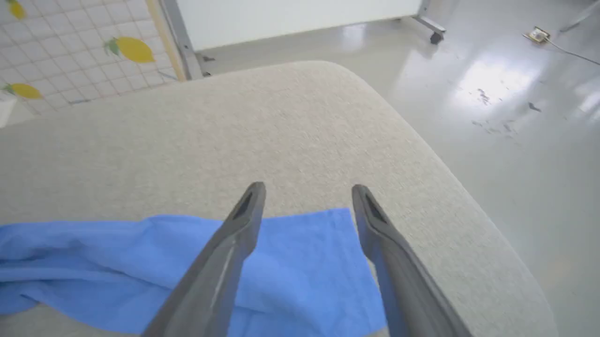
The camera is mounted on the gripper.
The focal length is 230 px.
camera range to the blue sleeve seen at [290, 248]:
20.5 centimetres
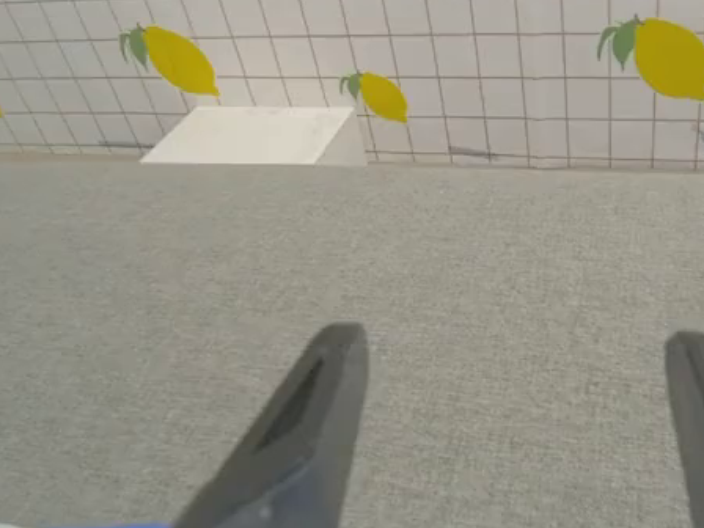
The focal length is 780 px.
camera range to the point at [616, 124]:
84.8 centimetres
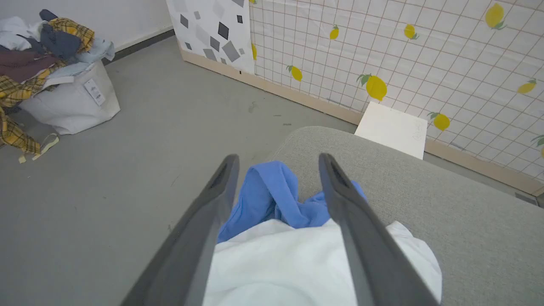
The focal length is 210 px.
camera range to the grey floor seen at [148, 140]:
88.9 centimetres
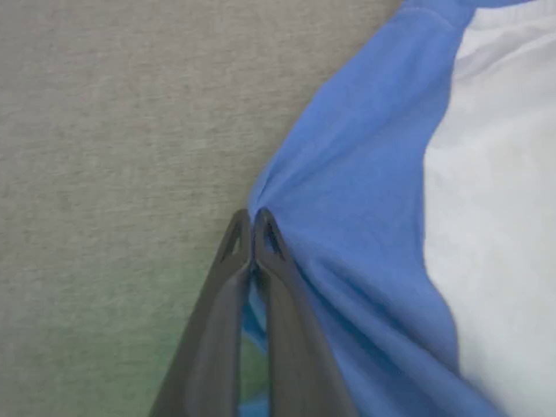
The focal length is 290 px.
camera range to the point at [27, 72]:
11.8 centimetres
